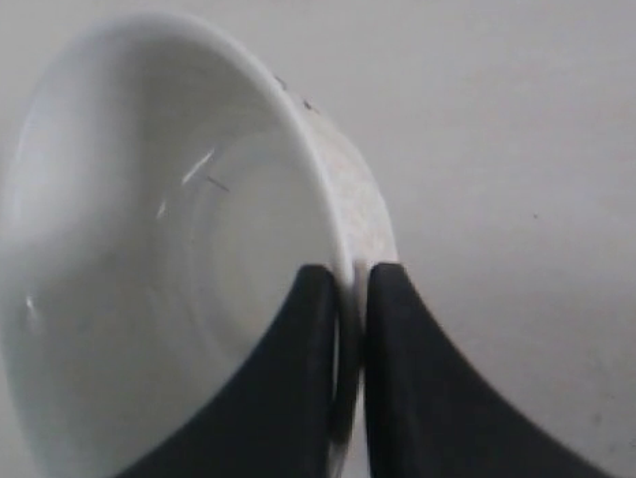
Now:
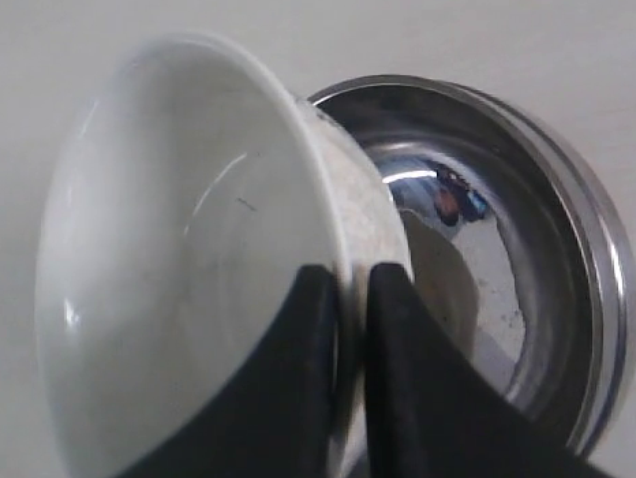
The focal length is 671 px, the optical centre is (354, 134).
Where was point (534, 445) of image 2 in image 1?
on the gripper
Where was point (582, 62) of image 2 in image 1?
out of view
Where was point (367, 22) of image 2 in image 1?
out of view
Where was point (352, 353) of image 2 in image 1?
on the gripper
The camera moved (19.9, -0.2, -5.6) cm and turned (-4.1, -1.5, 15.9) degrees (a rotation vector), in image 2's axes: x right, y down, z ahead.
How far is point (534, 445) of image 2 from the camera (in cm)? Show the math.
Match in image 1: it moves with the camera, so can't triangulate
Depth by eye ≈ 6.7 cm
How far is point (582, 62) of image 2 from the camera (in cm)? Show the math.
Match in image 1: out of view, so can't triangulate
Depth by eye ≈ 25.8 cm
